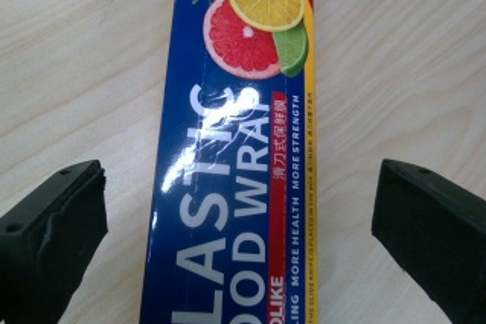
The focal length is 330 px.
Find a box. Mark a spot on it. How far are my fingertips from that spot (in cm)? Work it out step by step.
Where the fingertips would meet: at (235, 177), depth ≈ 11.4 cm
Box: at (230, 270), depth ≈ 9.2 cm
Ahead = object depth - fingertip depth = 9.2 - 11.4 = -2.2 cm
Right of the fingertips ≈ -0.3 cm
Down from the fingertips ≈ 2.5 cm
Total distance = sqrt(ahead^2 + right^2 + down^2) = sqrt((-2.2)^2 + (-0.3)^2 + 2.5^2) = 3.3 cm
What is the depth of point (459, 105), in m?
0.18
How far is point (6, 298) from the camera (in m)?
0.06
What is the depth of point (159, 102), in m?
0.16
